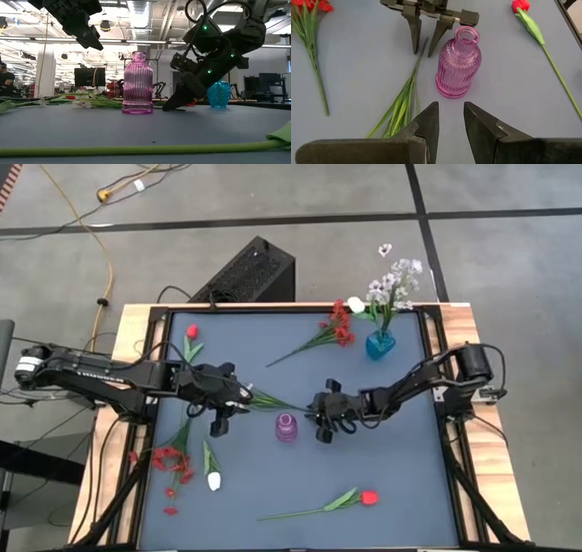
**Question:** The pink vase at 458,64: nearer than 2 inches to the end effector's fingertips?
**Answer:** No.

